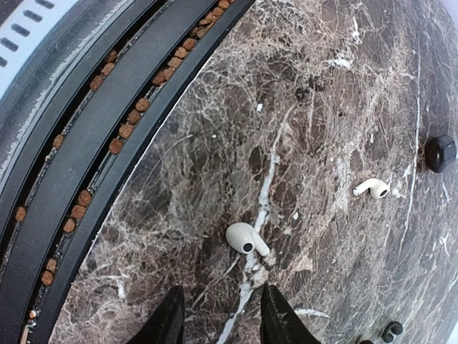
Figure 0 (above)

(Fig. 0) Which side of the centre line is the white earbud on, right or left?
right
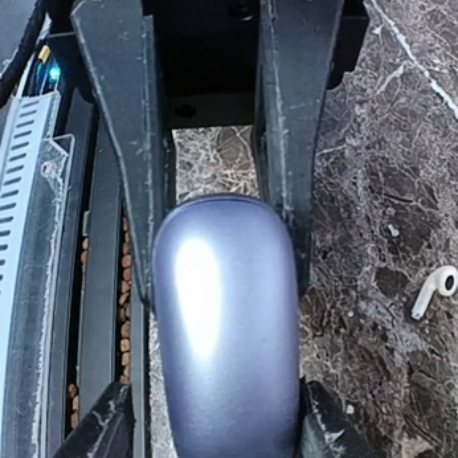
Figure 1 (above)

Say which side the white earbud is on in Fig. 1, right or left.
right
